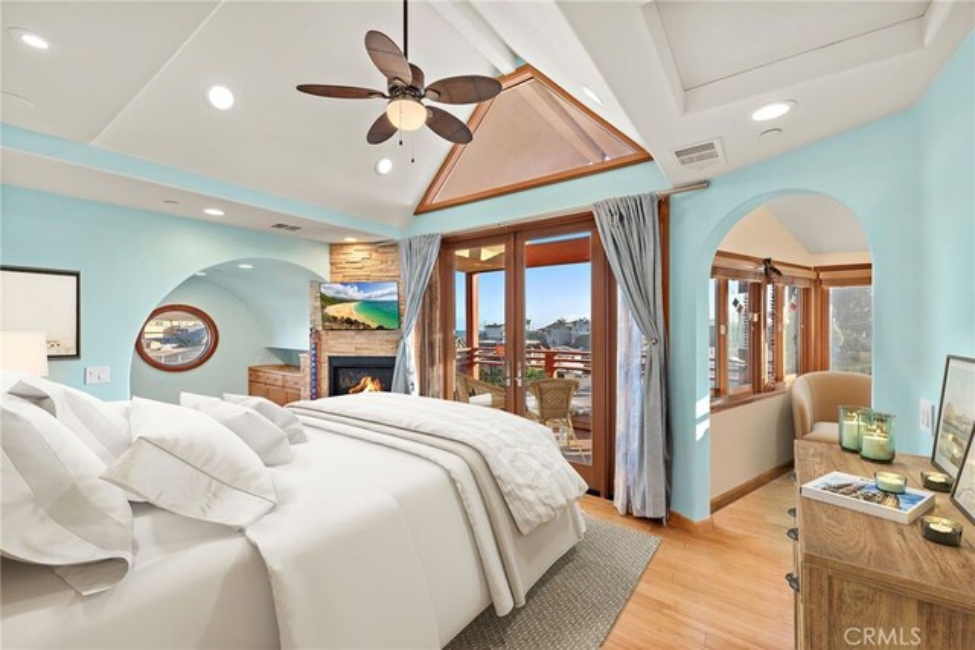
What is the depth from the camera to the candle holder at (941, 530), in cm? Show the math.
Edges: (920, 526), (962, 535)
Physical size across the line of sight ≈ 9.6 cm
Size in the image = sqrt((962 - 920)^2 + (535 - 526)^2) = 43 px
Focal length ≈ 420 px
Depth = focal length * physical size / size in the image = 420 * 9.6 / 43 = 93.8 cm
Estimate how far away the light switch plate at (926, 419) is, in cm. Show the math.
Edges: (927, 399), (927, 433)
Physical size across the line of sight ≈ 14.0 cm
Size in the image = 433 - 399 = 34 px
Depth = focal length * physical size / size in the image = 420 * 14.0 / 34 = 172.9 cm
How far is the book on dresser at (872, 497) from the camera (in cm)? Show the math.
Edges: (803, 483), (928, 510)
Physical size across the line of sight ≈ 34.8 cm
Size in the image = sqrt((928 - 803)^2 + (510 - 483)^2) = 128 px
Depth = focal length * physical size / size in the image = 420 * 34.8 / 128 = 114.2 cm
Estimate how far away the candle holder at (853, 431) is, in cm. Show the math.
Edges: (854, 406), (854, 452)
Physical size across the line of sight ≈ 17.8 cm
Size in the image = 452 - 406 = 46 px
Depth = focal length * physical size / size in the image = 420 * 17.8 / 46 = 162.5 cm
